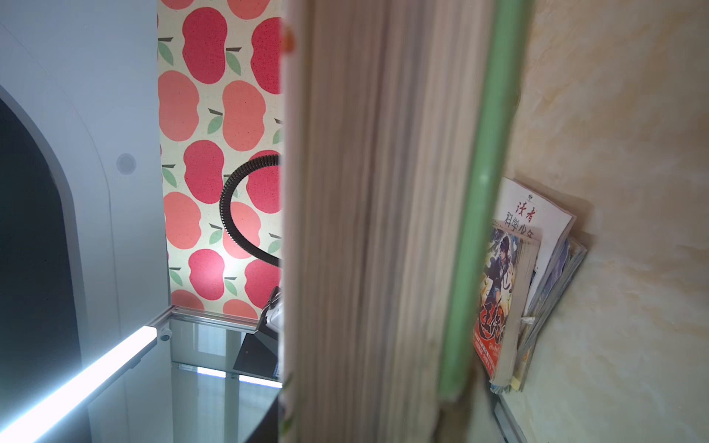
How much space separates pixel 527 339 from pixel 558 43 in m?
0.424

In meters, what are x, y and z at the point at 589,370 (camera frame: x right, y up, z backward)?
(0.253, -0.155, -0.267)

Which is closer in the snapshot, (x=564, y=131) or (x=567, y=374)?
(x=567, y=374)

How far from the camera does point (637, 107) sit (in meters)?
0.256

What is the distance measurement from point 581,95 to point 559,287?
0.783 feet

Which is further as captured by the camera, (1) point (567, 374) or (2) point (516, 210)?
(2) point (516, 210)

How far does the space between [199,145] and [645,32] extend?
95.1 centimetres

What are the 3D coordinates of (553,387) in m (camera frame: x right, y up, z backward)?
(0.249, -0.200, -0.311)

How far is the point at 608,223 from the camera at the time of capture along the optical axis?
269 millimetres

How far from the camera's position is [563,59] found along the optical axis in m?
0.374

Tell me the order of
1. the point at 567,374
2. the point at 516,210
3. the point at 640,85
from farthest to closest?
1. the point at 516,210
2. the point at 567,374
3. the point at 640,85

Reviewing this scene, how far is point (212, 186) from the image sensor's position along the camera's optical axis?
2.659 feet

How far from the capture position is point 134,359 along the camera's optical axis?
0.719 m

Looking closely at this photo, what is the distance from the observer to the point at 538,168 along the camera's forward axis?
0.396 m

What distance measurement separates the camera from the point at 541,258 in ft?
1.072

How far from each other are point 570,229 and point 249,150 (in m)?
0.784

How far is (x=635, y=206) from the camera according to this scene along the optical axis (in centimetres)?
24.4

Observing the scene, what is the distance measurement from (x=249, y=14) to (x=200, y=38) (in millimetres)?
159

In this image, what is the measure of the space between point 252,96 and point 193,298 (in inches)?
28.36

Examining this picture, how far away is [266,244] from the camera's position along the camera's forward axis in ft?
2.778

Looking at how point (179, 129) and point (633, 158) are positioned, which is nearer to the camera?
point (633, 158)

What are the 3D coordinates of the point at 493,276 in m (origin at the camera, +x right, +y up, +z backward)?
(0.230, -0.094, -0.413)

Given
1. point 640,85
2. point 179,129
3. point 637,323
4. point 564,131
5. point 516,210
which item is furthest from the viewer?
point 179,129
